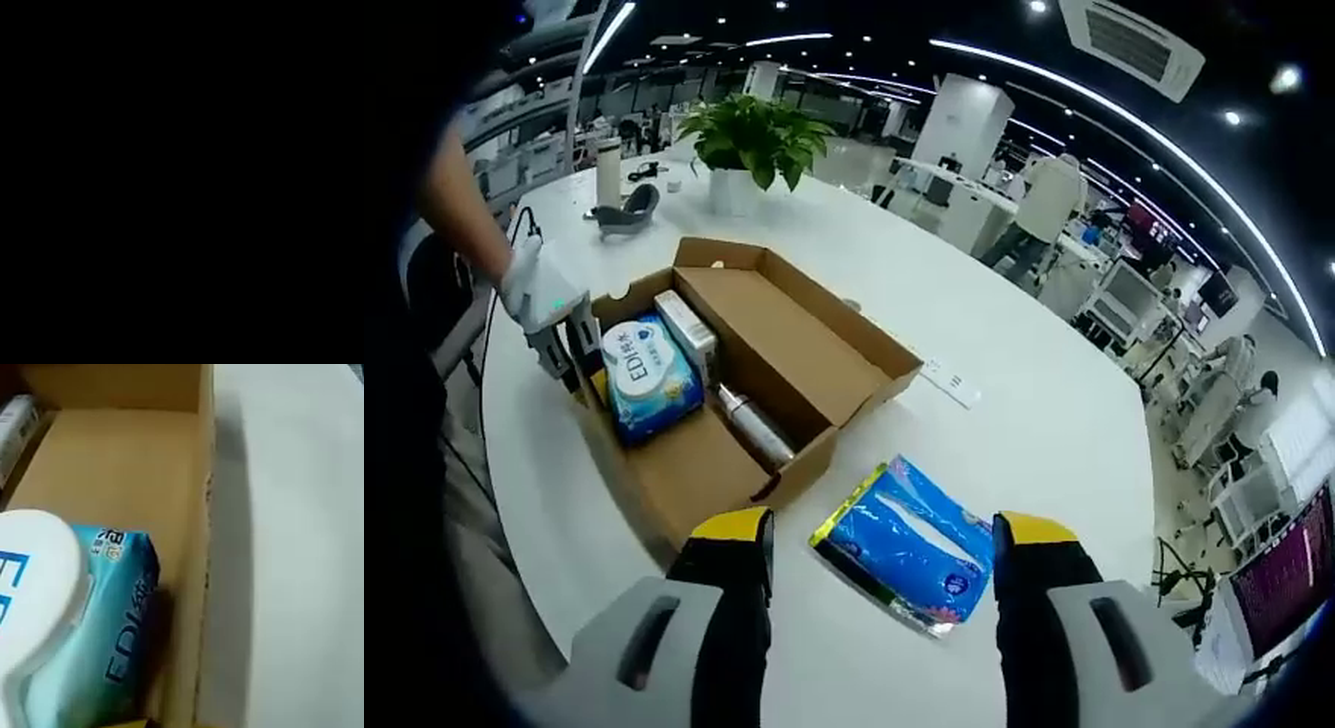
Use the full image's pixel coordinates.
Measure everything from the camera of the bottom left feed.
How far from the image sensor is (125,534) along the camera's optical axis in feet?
0.34

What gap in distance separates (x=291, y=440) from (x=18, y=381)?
21.0 centimetres

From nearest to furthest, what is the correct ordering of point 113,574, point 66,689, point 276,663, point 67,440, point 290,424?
point 66,689, point 113,574, point 276,663, point 67,440, point 290,424

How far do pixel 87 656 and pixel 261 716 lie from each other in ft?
0.27

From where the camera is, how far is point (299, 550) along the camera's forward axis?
162 mm

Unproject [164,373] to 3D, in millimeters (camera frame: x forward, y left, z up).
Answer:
(191, 9, 120)

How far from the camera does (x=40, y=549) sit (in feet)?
0.28

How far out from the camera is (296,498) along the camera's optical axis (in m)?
0.18

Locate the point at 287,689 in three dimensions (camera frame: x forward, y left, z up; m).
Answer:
(0.123, -0.049, -0.062)

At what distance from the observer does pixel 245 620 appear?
14.0 cm

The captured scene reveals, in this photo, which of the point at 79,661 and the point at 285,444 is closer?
the point at 79,661

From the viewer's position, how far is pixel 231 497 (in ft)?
0.58

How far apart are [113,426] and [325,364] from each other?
289 mm

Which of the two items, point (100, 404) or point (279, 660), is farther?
point (100, 404)

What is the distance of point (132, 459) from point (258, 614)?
120 mm

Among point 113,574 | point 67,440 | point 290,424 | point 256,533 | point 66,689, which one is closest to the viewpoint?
point 66,689

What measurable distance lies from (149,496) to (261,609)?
86 millimetres

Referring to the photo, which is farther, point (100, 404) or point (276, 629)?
point (100, 404)

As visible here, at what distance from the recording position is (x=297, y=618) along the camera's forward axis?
141mm

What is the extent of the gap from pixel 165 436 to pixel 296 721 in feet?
0.61

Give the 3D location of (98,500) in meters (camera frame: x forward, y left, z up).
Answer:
(0.172, 0.047, 0.027)

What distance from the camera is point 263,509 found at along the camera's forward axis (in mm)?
174

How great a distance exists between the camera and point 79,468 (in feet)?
0.61
